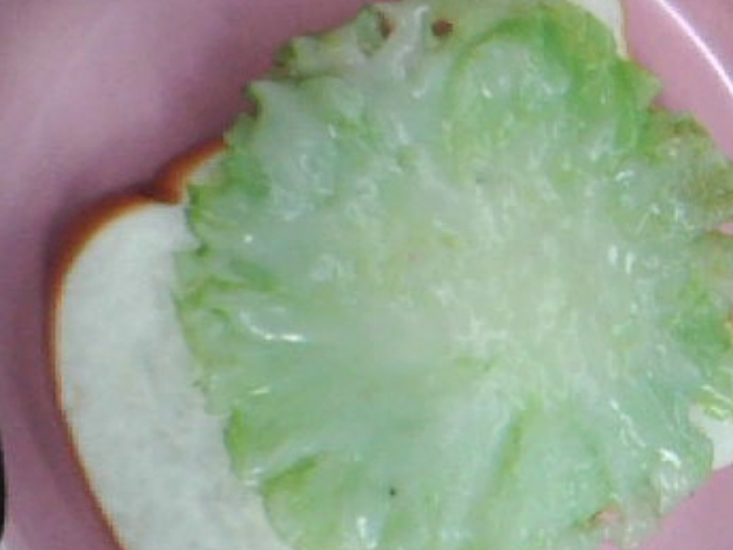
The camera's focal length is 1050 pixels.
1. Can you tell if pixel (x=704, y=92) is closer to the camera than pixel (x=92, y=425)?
No
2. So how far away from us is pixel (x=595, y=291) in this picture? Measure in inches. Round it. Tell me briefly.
Seen from the camera, pixel (x=595, y=291) lies at a depth of 8 inches.
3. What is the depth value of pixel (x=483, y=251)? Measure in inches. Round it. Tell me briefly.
Along the camera's viewing axis, pixel (x=483, y=251) is 8 inches out.
